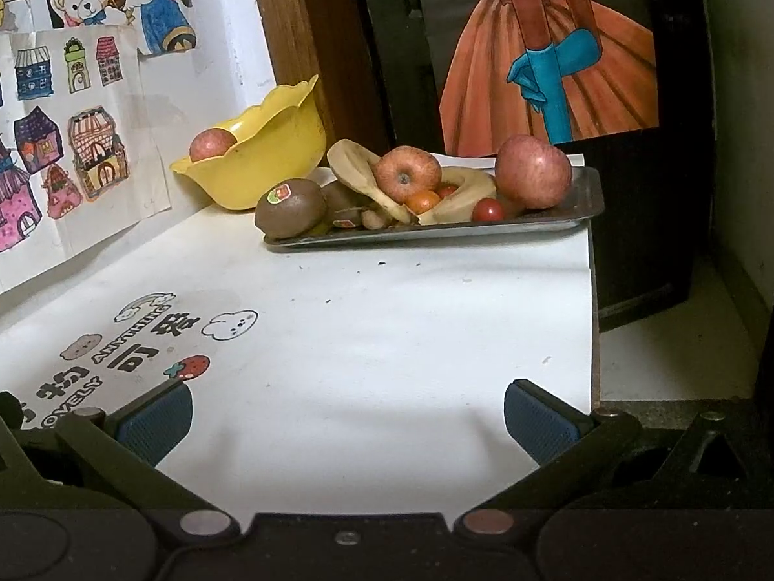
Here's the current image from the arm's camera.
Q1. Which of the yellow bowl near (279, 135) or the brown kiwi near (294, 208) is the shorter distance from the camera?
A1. brown kiwi

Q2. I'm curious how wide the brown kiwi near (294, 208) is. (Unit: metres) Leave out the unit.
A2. 0.064

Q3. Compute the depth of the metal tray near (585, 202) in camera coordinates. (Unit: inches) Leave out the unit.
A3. 14.0

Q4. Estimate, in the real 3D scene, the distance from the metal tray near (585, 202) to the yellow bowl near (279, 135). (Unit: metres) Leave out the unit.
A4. 0.334

